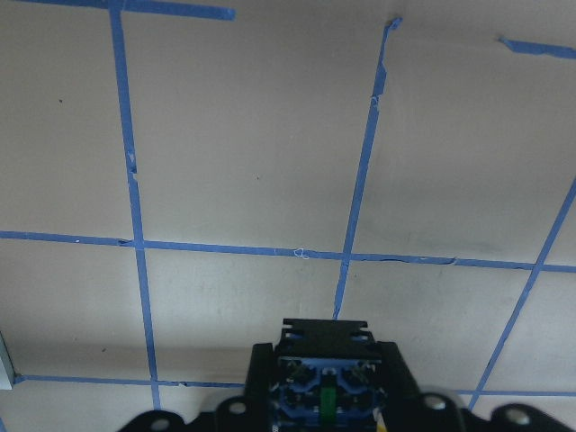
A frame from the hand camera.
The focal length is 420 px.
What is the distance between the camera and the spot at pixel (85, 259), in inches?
19.1 inches

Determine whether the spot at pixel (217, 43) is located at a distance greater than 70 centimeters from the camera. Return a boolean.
False

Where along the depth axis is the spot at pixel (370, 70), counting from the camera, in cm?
39.0 centimeters

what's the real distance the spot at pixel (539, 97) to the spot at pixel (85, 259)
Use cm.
51.6 centimeters

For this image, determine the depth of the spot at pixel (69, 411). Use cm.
62.0 centimeters

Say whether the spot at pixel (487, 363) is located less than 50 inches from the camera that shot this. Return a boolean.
True

